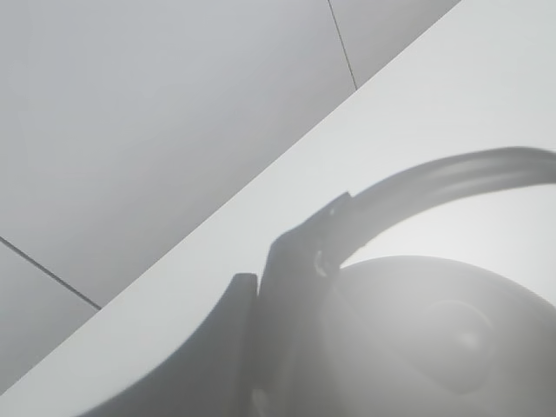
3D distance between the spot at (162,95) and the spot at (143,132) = 0.042 meters.
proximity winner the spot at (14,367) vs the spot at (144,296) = The spot at (144,296).
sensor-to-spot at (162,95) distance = 0.520 meters.
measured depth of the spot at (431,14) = 0.691 meters.
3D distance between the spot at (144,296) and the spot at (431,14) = 0.513 meters.
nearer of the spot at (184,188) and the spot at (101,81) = The spot at (101,81).
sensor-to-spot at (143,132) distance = 0.526 meters.
